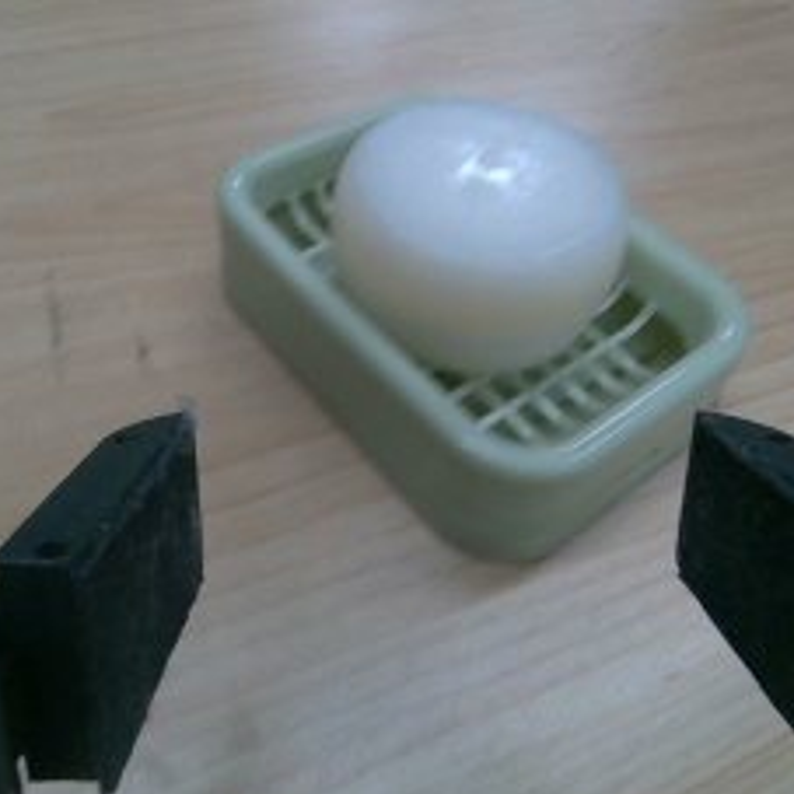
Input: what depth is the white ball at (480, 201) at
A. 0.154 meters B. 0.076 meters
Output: A
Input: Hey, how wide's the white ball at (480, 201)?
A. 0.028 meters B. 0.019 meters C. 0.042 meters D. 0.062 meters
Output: D
